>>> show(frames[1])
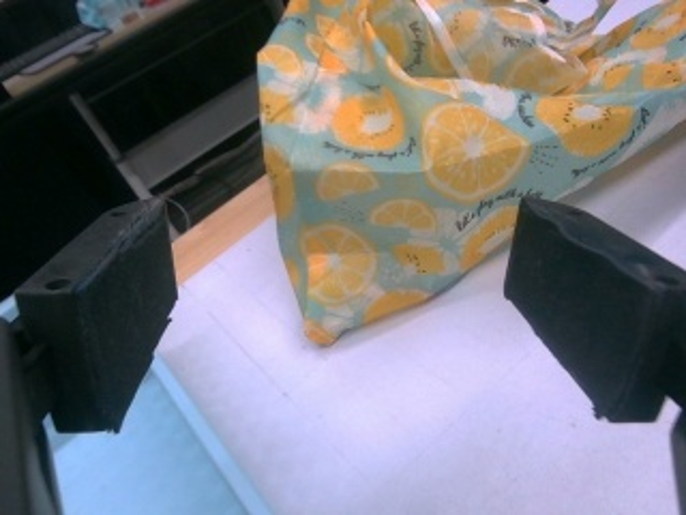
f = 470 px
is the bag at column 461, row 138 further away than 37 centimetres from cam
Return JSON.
{"result": false}
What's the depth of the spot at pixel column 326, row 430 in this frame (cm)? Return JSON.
{"result_cm": 23.0}
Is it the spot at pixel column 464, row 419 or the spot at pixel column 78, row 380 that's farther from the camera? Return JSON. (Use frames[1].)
{"result": "spot at pixel column 464, row 419"}
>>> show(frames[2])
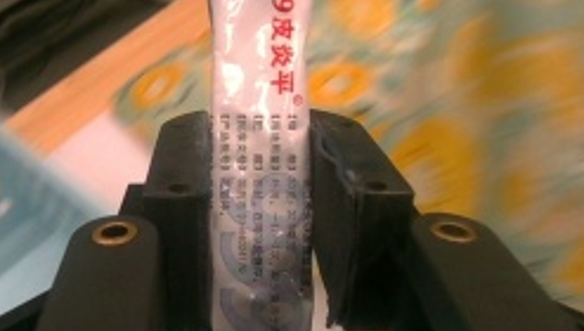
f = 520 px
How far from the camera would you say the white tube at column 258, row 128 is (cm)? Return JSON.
{"result_cm": 10.3}
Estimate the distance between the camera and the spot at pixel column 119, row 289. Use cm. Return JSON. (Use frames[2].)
{"result_cm": 6.3}
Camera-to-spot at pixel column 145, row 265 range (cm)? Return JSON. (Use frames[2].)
{"result_cm": 6.8}
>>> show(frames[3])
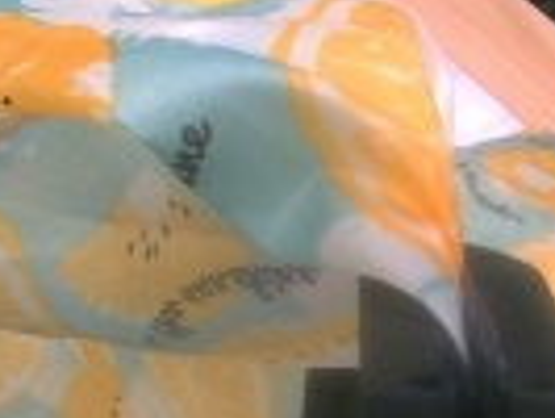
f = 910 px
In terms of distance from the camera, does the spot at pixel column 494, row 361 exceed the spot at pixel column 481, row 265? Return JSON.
{"result": false}
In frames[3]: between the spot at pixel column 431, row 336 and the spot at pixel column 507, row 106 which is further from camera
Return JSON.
{"result": "spot at pixel column 507, row 106"}
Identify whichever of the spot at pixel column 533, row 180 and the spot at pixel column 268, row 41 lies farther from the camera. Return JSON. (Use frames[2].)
{"result": "spot at pixel column 533, row 180"}
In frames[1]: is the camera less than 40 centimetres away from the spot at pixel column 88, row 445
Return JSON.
{"result": true}
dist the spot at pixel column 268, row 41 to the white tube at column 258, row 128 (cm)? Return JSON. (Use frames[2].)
{"result_cm": 1.8}
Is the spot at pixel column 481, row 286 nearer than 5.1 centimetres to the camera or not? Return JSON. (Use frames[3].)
{"result": false}
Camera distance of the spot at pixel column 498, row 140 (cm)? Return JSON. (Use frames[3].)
{"result_cm": 35.9}
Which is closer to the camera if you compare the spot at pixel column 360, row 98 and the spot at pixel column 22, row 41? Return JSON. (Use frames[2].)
{"result": "spot at pixel column 360, row 98"}
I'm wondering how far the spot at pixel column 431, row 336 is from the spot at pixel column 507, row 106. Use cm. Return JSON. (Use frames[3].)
{"result_cm": 35.4}
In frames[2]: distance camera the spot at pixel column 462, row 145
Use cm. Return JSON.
{"result_cm": 30.2}
